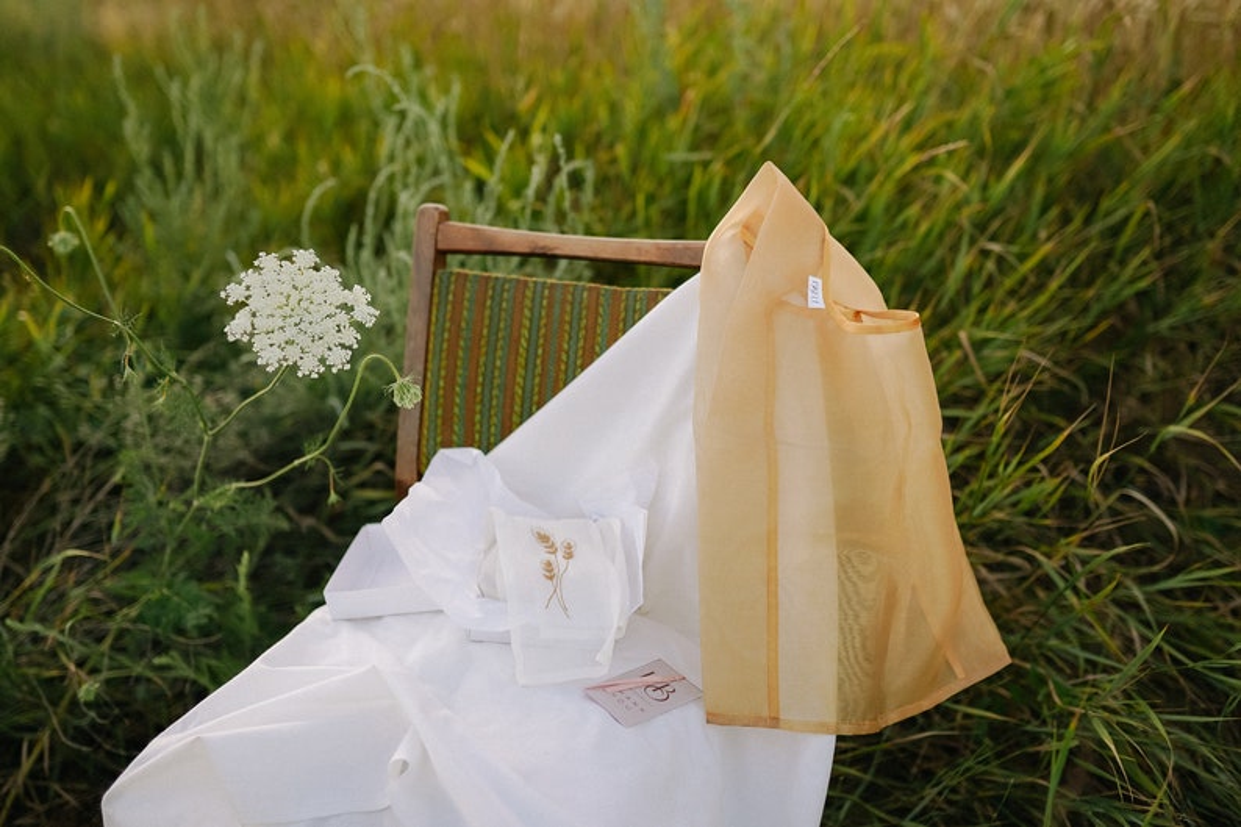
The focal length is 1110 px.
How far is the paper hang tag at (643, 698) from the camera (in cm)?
141.1
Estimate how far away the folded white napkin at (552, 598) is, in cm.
148.8
